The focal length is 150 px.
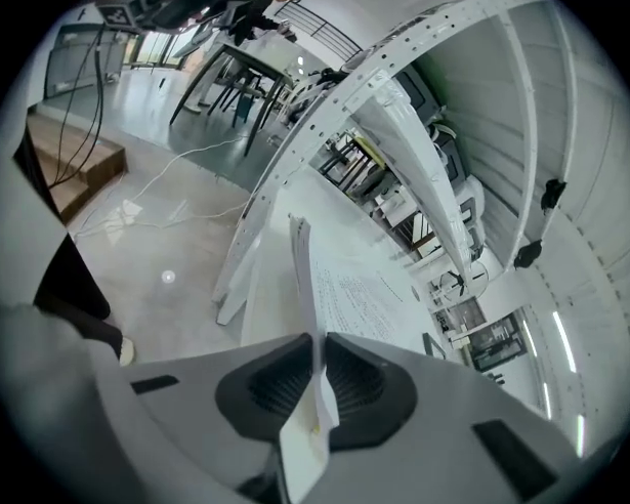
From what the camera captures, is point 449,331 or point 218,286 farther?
point 449,331

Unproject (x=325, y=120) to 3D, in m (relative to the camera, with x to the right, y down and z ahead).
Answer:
(0.017, -0.235, 0.229)

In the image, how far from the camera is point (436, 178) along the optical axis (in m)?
0.305

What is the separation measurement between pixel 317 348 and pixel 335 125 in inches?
12.99

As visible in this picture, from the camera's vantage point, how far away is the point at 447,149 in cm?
37.5

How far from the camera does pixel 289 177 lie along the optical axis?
31.2cm

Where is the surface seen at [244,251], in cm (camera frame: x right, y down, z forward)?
(-21.2, -0.2, 44.3)

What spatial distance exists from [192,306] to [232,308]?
0.267 meters

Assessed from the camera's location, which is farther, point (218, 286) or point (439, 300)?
point (439, 300)

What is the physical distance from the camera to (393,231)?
11.873ft

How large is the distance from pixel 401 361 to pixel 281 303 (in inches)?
4.31

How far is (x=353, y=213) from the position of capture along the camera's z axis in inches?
36.54

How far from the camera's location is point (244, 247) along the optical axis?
17.06 inches

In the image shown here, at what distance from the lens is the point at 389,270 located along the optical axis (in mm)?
411

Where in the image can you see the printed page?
(363,297)

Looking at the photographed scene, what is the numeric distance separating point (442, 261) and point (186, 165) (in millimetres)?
2518

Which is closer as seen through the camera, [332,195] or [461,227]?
[461,227]

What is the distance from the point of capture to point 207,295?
26.55 inches
